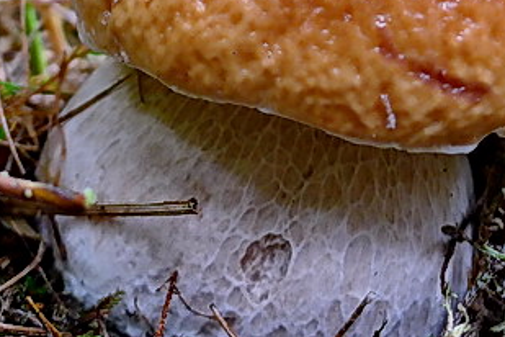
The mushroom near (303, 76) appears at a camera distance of 195 mm.
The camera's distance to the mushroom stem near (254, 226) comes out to 223 mm.
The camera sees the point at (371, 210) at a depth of 227 mm.
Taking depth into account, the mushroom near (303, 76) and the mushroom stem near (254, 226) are 41 mm apart.
